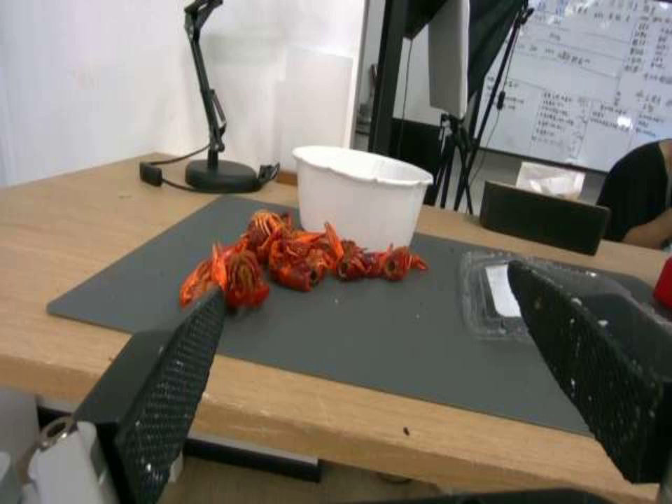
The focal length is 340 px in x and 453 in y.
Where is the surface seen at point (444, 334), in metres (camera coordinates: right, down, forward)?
(0.115, 0.060, 0.355)

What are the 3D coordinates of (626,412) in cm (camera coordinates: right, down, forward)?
(6.2, 2.5, 7.2)

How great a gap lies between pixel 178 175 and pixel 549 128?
2.560m

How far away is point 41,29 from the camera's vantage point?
0.814 meters

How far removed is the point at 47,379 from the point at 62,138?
847 millimetres

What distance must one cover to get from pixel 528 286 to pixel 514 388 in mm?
227

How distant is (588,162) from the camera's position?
96.44 inches

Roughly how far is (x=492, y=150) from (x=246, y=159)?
7.055 ft

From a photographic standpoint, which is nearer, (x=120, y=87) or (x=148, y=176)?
(x=148, y=176)

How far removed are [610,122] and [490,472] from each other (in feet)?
9.642

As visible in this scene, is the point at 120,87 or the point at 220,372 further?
the point at 120,87

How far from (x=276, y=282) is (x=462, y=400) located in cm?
21.4

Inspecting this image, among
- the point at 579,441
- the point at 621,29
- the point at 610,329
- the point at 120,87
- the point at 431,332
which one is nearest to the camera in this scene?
the point at 610,329

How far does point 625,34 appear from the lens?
2252 mm

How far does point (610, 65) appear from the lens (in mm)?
2295

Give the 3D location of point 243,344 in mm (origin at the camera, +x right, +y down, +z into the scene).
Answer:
(-77, 56, 294)

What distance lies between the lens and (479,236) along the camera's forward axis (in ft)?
2.257

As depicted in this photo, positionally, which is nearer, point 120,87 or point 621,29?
point 120,87

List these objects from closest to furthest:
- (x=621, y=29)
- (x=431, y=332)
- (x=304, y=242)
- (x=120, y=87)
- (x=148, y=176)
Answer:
(x=431, y=332)
(x=304, y=242)
(x=148, y=176)
(x=120, y=87)
(x=621, y=29)

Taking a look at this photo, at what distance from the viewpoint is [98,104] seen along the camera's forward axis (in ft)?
2.778

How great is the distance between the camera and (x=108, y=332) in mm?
282

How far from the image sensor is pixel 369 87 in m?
2.669

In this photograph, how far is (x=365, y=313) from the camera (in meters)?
0.366
